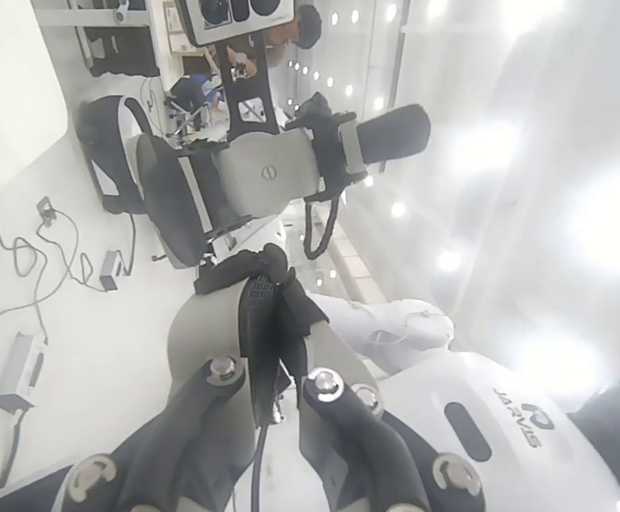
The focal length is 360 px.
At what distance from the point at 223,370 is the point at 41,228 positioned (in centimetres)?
192.7

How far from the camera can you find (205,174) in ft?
0.623

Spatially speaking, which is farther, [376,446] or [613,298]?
[613,298]

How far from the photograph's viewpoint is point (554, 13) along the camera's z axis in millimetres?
4123

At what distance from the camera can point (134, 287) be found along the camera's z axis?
2.755 metres

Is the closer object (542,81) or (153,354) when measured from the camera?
(153,354)

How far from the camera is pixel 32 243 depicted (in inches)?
58.64

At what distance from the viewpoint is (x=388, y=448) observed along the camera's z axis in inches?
2.83

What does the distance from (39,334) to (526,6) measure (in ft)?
17.765

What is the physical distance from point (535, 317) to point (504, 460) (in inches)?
186.48

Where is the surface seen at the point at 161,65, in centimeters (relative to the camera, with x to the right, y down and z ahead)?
(-73.1, -89.7, 178.6)

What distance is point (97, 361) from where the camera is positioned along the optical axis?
194.4cm

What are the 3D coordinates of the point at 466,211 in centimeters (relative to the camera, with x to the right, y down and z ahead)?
(209.9, -54.9, 519.8)

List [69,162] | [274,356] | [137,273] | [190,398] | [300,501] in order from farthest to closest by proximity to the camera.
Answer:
[137,273]
[69,162]
[300,501]
[274,356]
[190,398]

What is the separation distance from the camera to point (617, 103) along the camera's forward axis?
364.0 centimetres

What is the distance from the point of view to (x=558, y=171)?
161.54 inches

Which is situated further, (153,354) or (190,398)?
(153,354)

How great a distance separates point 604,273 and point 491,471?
4.314 metres

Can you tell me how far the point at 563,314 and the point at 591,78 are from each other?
91.48 inches

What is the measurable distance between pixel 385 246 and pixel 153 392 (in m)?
4.911

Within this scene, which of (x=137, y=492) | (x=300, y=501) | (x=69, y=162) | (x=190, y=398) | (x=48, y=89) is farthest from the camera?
(x=69, y=162)

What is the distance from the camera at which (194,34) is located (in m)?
0.213

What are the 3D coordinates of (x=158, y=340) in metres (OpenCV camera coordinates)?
(-1.429, 0.806, 3.187)
